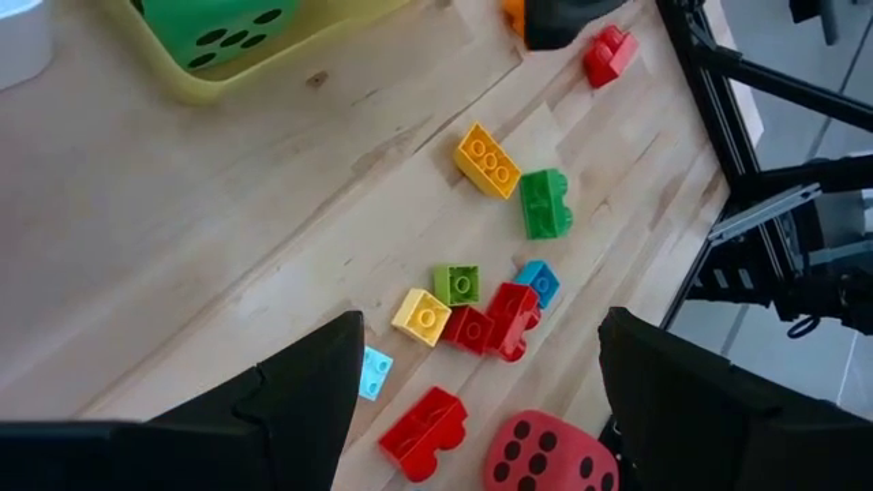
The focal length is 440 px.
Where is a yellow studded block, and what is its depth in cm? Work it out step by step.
Location: (483, 161)
Opposite edges: (462, 140), (512, 190)
Apparent size = sqrt((512 - 462)^2 + (190 - 140)^2) = 71 px
Real size: about 6.2 cm
Depth = focal length * real size / apparent size = 440 * 6.2 / 71 = 38.4 cm
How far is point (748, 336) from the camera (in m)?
2.460
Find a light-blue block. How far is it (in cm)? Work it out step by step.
Location: (538, 277)
Opposite edges: (524, 266), (554, 296)
Apparent size = sqrt((554 - 524)^2 + (296 - 266)^2) = 42 px
Real size: about 4.0 cm
Depth = focal length * real size / apparent size = 440 * 4.0 / 42 = 41.9 cm
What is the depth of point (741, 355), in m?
2.402
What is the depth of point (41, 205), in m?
0.226
